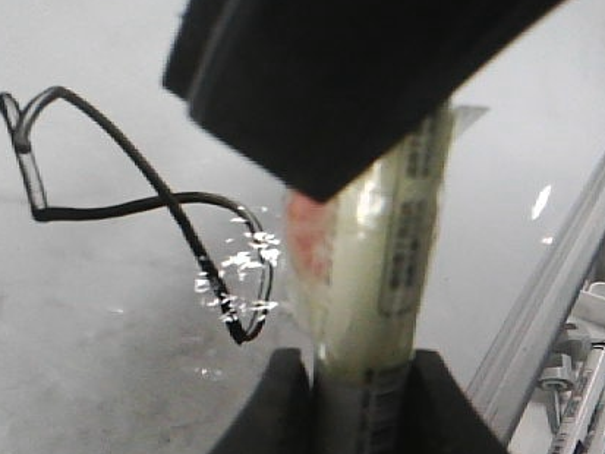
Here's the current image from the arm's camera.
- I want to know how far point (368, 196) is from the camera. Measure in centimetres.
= 9.3
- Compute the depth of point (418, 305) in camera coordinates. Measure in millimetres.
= 102
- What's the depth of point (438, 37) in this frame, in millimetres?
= 68
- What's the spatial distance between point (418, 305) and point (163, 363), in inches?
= 4.0
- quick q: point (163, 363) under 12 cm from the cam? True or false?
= False
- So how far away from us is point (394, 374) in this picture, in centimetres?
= 10.1
